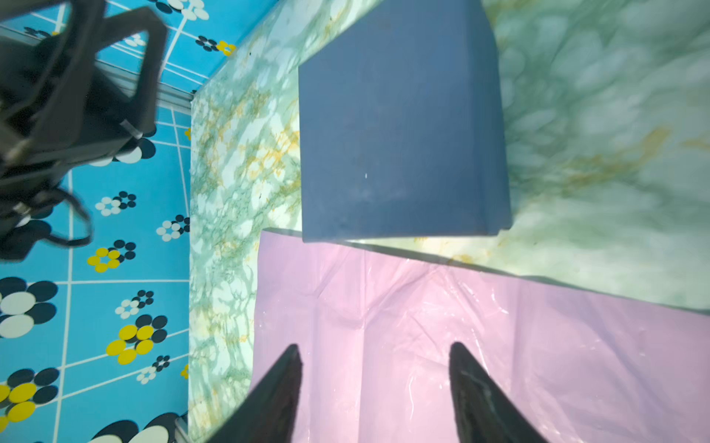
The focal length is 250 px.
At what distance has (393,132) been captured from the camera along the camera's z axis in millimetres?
137

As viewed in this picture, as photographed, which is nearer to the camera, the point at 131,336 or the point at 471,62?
the point at 471,62

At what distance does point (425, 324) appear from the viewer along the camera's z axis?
0.661 feet

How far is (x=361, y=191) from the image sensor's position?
0.148m

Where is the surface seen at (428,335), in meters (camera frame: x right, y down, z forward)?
(0.043, 0.091, 0.199)

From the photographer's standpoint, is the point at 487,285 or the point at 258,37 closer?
the point at 487,285

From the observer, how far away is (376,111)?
5.67 inches

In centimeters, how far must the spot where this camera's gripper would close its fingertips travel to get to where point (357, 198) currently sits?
8.3

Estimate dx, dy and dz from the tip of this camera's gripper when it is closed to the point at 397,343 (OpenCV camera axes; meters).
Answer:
(0.020, 0.055, 0.123)

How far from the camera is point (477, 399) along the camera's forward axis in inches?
2.58

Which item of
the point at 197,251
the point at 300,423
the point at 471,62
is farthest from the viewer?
the point at 197,251

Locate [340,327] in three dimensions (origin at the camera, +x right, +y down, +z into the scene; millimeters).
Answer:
(-37, 111, 260)

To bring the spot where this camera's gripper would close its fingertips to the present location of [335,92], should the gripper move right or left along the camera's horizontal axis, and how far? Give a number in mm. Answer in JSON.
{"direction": "left", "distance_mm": 26}

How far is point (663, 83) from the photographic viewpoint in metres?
0.126

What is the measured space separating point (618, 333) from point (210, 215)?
587 mm

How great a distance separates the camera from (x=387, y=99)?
14.0 cm

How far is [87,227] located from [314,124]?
1.979 feet

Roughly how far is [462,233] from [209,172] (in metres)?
0.549

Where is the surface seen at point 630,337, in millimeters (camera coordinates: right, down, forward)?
(134, 61, 131)

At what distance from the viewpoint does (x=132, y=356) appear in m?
0.536

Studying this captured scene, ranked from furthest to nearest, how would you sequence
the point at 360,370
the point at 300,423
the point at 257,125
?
the point at 257,125, the point at 300,423, the point at 360,370

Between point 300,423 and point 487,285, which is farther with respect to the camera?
point 300,423

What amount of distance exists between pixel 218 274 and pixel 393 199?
0.456 m

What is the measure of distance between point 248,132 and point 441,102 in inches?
14.74

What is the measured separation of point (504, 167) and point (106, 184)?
2.464ft

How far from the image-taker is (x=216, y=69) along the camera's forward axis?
21.42 inches

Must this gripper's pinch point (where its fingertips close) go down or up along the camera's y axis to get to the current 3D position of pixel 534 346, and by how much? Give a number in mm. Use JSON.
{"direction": "down", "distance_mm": 27}
